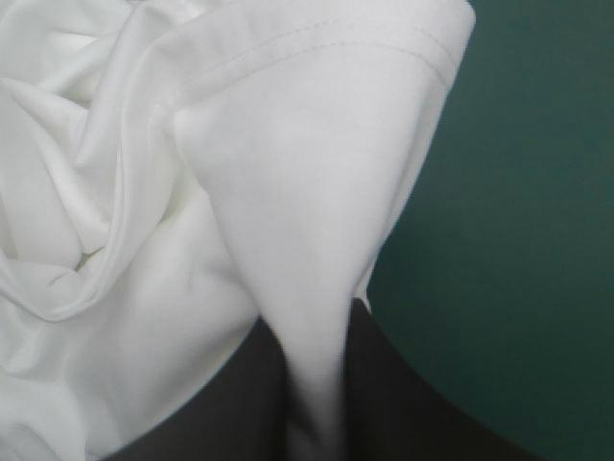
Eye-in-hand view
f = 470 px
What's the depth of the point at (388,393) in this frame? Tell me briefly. Somewhere near 77 millimeters.
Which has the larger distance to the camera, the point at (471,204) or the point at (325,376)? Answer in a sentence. That would be the point at (471,204).
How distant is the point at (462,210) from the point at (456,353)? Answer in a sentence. It's about 68 millimeters.
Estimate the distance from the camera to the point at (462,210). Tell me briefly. Close to 219 millimeters.
